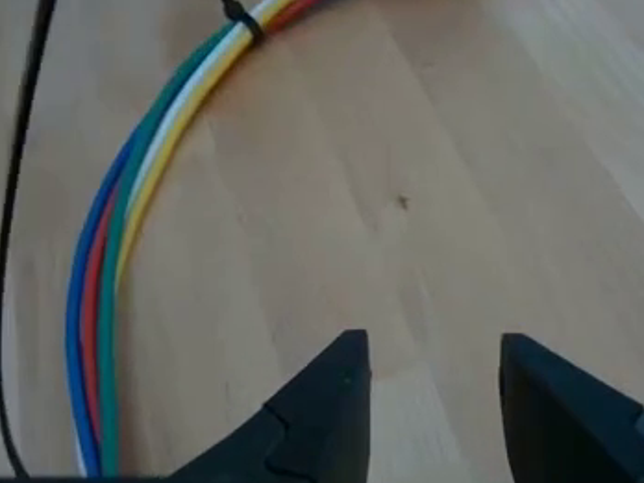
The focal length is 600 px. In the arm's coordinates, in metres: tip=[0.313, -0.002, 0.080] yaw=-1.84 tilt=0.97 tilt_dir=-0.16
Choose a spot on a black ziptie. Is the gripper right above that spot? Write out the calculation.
Black ziptie: pixel (247, 23)
Going straight down, the gripper lands at: (448, 472)
Gap right in the picture ≈ -0.074 m
Gap up in the picture ≈ 0.189 m
Picture right, in the arm's axes = (cos(yaw), sin(yaw)) = (cos(-1.84), sin(-1.84)) = (-0.266, -0.964)
Picture up, in the arm's axes = (-sin(yaw), cos(yaw)) = (0.964, -0.266)
Move = gap right × picture right + gap up × picture up = -0.074 × (-0.266, -0.964) + 0.189 × (0.964, -0.266) = (0.202, 0.021) m
Target = tip + move = (0.313, -0.002) + (0.202, 0.021) = (0.515, 0.019) m
Distance to move = √(0.202² + 0.021²) = 0.203 m
Lined up (within 0.02 m)? 0.203 ≥ 0.02, so no
